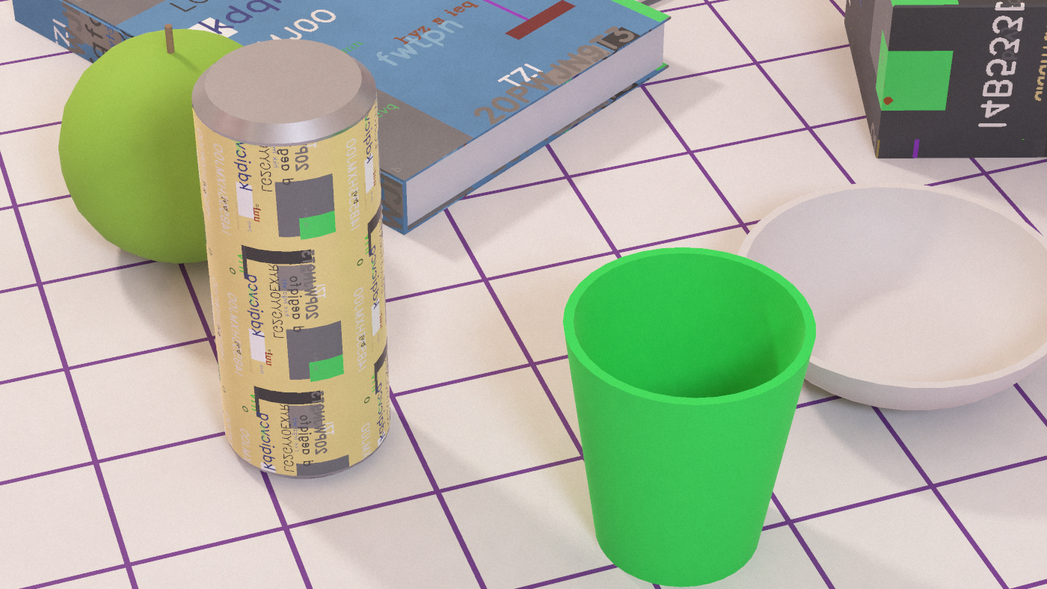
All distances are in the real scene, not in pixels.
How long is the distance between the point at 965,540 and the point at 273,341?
0.219m

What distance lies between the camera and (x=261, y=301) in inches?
27.22

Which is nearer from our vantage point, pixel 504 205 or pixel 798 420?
pixel 798 420

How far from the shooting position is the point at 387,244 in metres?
0.836

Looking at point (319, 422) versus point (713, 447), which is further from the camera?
point (319, 422)

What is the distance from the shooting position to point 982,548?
0.715 m

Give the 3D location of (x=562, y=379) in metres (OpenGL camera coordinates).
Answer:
(0.013, -0.028, -0.777)

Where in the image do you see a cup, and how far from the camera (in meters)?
(681,452), 0.658 meters

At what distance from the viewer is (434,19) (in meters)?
0.913

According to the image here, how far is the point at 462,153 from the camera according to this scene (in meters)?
0.850

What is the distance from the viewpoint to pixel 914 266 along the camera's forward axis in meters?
0.813

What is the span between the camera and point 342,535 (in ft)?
2.357

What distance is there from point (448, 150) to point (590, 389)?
20.2 cm

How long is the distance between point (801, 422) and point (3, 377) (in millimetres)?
263

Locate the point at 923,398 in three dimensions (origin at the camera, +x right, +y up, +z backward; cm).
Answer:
(12.5, -3.3, -73.2)

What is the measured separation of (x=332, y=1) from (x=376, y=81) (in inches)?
2.41

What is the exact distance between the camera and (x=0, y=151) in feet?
2.893

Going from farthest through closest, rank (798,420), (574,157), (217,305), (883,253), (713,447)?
1. (574,157)
2. (883,253)
3. (798,420)
4. (217,305)
5. (713,447)
